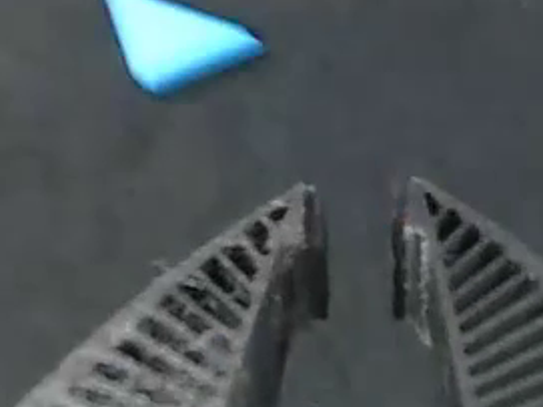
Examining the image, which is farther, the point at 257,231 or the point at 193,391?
the point at 257,231

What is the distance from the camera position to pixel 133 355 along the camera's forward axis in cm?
10.3

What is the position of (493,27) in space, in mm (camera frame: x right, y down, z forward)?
(62, -49, 247)

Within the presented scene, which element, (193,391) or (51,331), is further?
(51,331)

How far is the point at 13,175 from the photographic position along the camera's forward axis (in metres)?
0.270

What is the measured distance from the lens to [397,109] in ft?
0.813

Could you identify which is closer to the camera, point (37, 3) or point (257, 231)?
point (257, 231)

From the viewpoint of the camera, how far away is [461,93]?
0.244 metres

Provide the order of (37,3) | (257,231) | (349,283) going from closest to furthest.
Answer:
1. (257,231)
2. (349,283)
3. (37,3)

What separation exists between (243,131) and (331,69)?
3.0 centimetres

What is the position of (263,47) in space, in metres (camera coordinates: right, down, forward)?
(-0.003, -0.045, 0.262)

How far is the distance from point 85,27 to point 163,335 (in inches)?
7.47

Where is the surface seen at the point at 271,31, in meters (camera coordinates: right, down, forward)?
(0.000, -0.050, 0.263)

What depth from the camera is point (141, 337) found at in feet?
0.337

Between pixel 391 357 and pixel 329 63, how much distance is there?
0.271 feet

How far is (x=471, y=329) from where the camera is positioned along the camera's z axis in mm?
106

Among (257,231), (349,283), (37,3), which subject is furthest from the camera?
(37,3)

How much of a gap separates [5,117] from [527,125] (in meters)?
0.150

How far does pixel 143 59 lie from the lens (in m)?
0.264

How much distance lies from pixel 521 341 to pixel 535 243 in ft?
0.447

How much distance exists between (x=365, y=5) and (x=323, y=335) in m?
0.094

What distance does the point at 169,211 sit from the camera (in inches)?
10.08

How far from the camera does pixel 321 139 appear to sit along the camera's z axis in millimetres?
251
